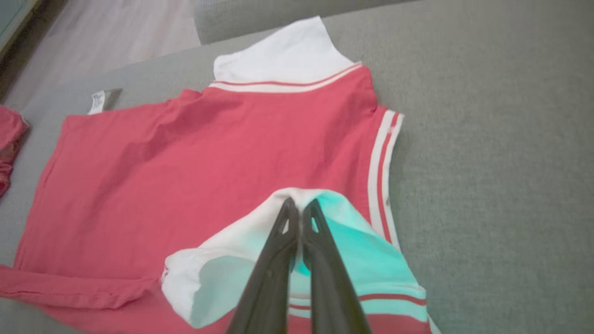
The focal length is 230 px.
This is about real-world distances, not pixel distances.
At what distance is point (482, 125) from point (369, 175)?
97 millimetres

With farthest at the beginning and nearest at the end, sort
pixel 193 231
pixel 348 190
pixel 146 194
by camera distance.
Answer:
pixel 146 194, pixel 193 231, pixel 348 190

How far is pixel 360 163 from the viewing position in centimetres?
17.6

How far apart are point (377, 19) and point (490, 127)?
17.2cm

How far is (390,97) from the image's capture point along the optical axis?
0.658 feet

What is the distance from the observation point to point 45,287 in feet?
0.667

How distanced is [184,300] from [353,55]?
251 mm

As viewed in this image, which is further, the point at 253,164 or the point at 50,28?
the point at 50,28

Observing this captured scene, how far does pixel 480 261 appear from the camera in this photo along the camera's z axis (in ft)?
0.474

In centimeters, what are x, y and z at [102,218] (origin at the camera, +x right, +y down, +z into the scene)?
(-20.5, 3.5, 23.6)

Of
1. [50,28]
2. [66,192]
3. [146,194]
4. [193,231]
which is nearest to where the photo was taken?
[193,231]

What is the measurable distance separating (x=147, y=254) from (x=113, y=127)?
18.6 cm

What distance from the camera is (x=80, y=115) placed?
0.316 meters

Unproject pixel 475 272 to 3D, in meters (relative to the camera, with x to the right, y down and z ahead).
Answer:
(0.115, 0.056, 0.143)

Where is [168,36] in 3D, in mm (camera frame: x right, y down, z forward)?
(-612, -707, 1064)

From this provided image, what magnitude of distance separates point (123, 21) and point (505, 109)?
1806mm

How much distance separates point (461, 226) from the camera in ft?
0.503

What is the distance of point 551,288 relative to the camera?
0.131m

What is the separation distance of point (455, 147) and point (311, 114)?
0.382 feet

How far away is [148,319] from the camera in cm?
17.6

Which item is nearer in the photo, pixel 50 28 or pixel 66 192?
pixel 66 192

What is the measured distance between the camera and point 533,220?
14.4 centimetres

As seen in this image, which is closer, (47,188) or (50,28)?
(47,188)
